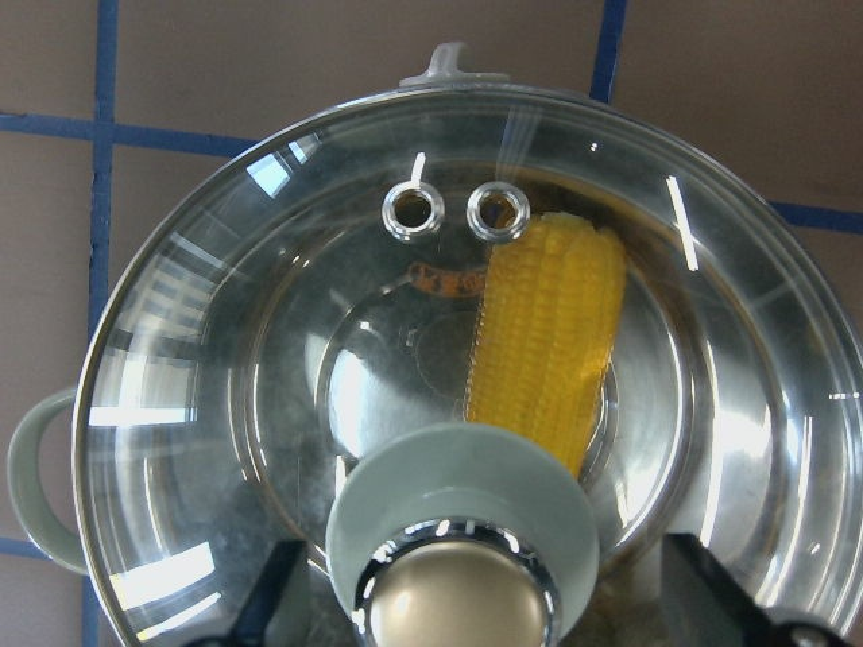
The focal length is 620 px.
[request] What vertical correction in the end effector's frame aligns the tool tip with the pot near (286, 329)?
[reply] up 48mm
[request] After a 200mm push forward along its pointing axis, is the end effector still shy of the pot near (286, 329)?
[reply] nope
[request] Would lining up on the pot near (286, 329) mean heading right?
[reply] nope
